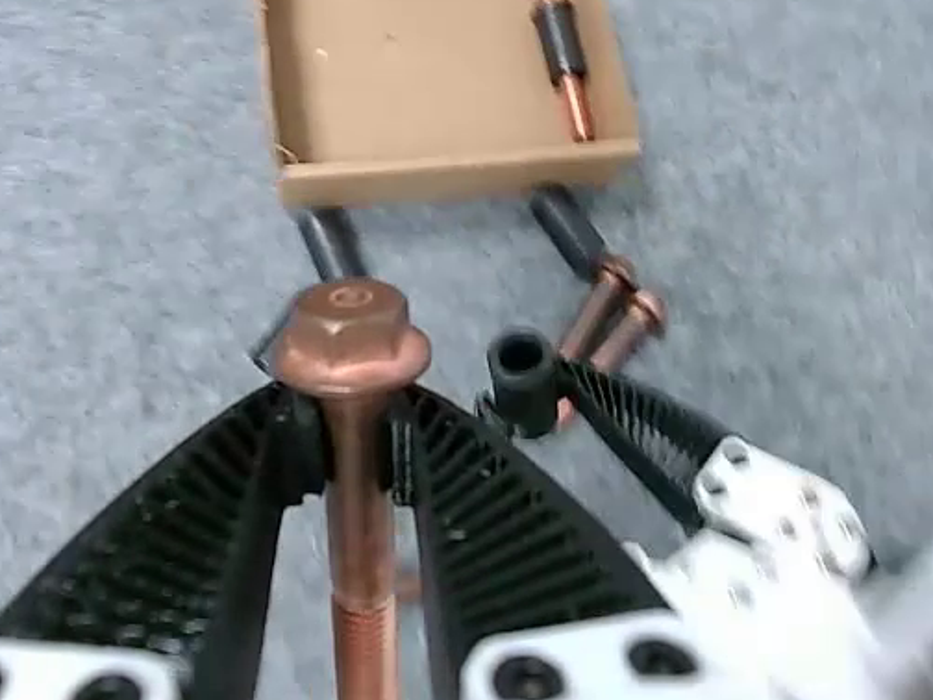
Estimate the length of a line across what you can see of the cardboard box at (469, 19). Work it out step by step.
True span ≈ 16.0 cm
Edge pixels: (263, 36), (607, 8)
Span in pixels = sqrt((607 - 263)^2 + (36 - 8)^2) = 345 px
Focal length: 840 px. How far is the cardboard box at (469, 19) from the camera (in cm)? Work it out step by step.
Depth = focal length * true span / span in pixels = 840 * 16.0 / 345 = 39.0 cm
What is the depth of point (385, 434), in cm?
12.3
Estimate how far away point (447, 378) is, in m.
0.357
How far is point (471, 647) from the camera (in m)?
0.081
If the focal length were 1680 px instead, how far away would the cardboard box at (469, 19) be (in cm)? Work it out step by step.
Depth = focal length * true span / span in pixels = 1680 * 16.0 / 345 = 77.9 cm
